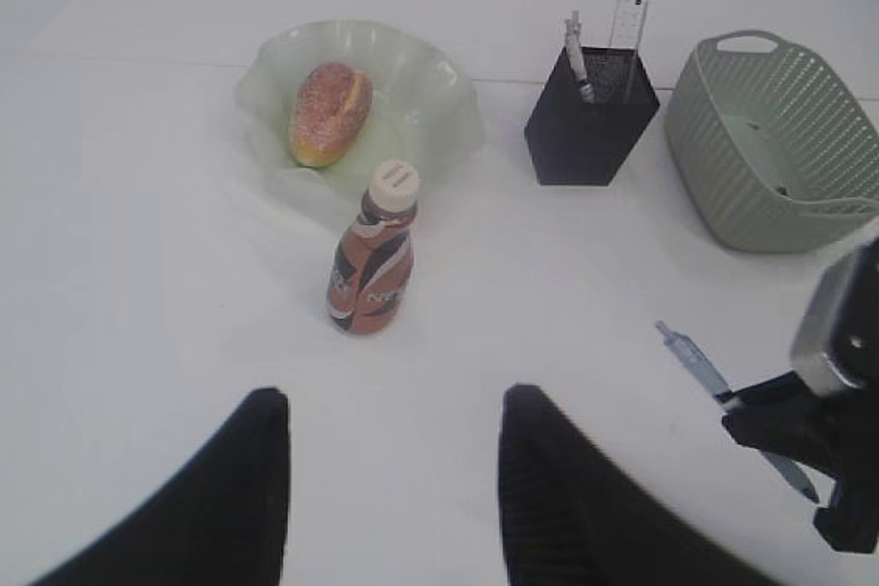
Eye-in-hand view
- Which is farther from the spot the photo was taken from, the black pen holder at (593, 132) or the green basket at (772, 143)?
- the green basket
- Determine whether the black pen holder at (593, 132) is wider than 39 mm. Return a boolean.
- true
